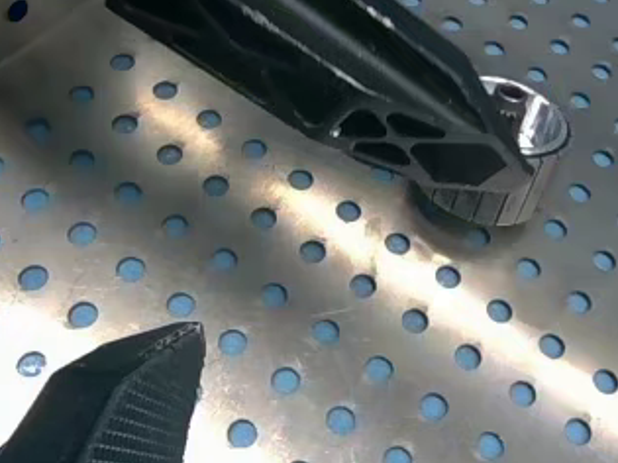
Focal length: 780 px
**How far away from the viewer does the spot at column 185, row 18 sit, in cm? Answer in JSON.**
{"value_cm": 13.4}

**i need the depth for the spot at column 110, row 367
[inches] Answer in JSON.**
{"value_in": 3.3}

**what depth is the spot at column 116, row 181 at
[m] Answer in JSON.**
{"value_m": 0.204}

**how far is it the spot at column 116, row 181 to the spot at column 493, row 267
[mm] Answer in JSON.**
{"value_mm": 100}

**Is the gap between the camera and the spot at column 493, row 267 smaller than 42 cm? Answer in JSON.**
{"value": true}

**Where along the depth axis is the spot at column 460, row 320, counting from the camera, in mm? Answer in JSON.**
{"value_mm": 194}

